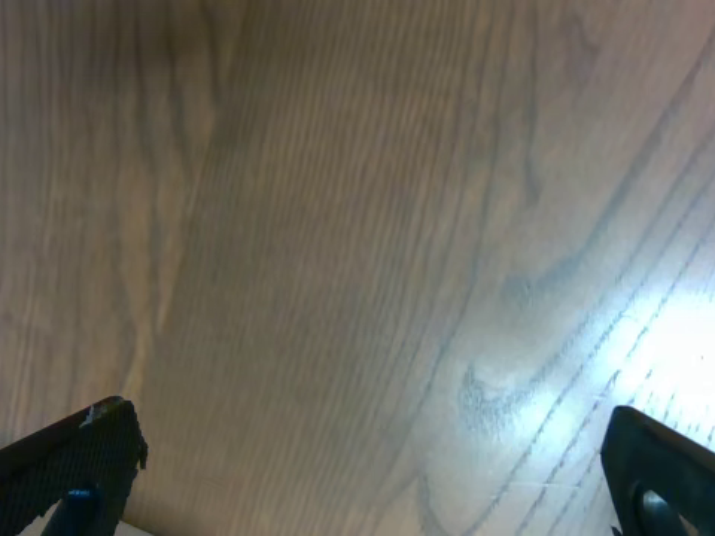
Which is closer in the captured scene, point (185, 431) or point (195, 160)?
point (195, 160)

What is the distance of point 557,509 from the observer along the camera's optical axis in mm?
291

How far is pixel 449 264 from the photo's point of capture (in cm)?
26.7

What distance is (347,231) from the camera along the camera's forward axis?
27.0cm

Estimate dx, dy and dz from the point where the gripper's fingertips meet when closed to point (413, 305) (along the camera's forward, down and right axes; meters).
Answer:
(0.179, -0.013, 0.030)

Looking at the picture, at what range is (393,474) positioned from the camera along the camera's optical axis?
0.978 ft

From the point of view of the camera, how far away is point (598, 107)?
0.24 m

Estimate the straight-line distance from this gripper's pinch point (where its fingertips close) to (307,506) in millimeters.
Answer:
249

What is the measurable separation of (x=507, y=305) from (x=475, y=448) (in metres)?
0.09

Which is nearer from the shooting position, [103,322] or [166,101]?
[166,101]

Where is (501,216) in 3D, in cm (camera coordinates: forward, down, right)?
(25.8, -2.8, 7.7)

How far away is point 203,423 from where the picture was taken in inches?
12.09

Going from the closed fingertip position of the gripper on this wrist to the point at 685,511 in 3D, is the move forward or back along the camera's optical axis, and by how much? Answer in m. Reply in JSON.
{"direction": "back", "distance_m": 0.025}

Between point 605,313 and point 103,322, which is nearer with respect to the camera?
point 605,313

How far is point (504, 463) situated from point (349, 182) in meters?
0.19

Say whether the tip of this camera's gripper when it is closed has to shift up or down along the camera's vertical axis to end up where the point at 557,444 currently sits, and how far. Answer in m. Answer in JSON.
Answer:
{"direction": "down", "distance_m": 0.069}

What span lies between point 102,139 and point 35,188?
54 mm

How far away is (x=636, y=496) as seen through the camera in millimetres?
83

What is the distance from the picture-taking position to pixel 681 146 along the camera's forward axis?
24.0 centimetres

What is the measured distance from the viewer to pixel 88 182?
282 mm

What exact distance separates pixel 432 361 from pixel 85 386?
22.2 cm

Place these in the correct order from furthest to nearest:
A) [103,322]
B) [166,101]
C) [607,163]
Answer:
[103,322] → [166,101] → [607,163]

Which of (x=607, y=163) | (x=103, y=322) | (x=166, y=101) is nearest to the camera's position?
(x=607, y=163)

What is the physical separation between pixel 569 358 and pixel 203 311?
0.21 m

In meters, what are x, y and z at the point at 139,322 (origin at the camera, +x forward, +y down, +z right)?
(0.297, 0.033, -0.134)

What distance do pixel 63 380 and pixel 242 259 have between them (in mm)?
149

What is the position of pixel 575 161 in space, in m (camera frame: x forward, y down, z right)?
(0.248, -0.055, 0.113)
